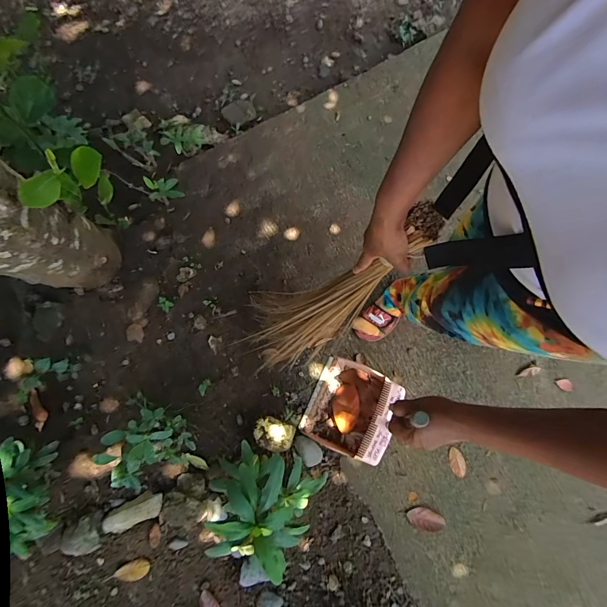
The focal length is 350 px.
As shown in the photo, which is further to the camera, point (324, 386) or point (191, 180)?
point (191, 180)

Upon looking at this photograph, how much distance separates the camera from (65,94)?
1678 millimetres

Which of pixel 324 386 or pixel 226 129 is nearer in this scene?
pixel 324 386

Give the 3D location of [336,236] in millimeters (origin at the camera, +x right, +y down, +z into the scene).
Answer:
(124, -253, 1315)

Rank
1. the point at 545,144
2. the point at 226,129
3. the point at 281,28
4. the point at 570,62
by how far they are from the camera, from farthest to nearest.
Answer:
1. the point at 281,28
2. the point at 226,129
3. the point at 545,144
4. the point at 570,62

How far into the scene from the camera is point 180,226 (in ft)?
4.361

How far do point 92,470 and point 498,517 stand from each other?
125.4cm

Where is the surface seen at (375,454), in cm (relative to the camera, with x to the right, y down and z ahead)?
(20.7, 43.3, 100.1)

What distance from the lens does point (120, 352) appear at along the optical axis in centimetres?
117.3

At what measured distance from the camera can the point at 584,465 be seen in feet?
1.103

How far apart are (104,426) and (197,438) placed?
1.032 ft

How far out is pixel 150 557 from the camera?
40.95 inches

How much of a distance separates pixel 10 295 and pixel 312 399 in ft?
3.919

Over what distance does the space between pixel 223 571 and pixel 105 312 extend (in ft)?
2.930

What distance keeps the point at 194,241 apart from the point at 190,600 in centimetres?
114.0

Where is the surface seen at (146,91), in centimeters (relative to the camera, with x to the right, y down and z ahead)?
(-74.7, -101.1, 166.0)

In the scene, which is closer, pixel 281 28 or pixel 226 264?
pixel 226 264

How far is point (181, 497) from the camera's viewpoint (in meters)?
1.004

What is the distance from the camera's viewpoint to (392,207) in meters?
0.460

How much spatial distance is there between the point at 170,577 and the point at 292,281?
992 millimetres

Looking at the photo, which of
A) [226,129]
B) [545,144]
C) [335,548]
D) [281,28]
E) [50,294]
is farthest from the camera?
[281,28]

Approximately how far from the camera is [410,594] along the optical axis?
100.9 cm

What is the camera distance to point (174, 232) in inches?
52.04
